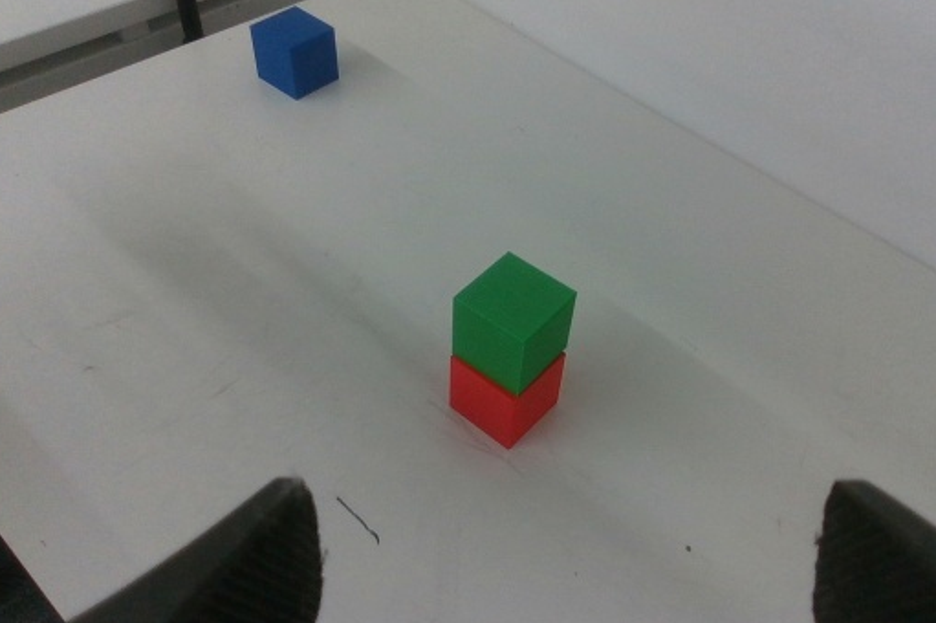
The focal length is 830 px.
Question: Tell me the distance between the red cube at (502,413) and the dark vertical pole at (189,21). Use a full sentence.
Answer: The Euclidean distance from the red cube at (502,413) to the dark vertical pole at (189,21) measures 24.4 in.

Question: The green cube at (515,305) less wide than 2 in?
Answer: No

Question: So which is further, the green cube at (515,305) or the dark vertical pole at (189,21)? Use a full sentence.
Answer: Of the pair the green cube at (515,305) and the dark vertical pole at (189,21), the one farther out is the dark vertical pole.

